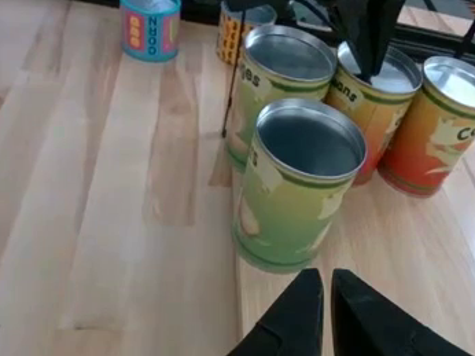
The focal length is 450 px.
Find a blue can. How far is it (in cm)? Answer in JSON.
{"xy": [150, 2], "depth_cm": 47.2}
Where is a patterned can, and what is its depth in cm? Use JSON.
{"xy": [457, 98], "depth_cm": 33.6}
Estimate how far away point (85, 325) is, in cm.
29.8
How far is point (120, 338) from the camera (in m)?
0.299
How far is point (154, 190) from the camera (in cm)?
38.5
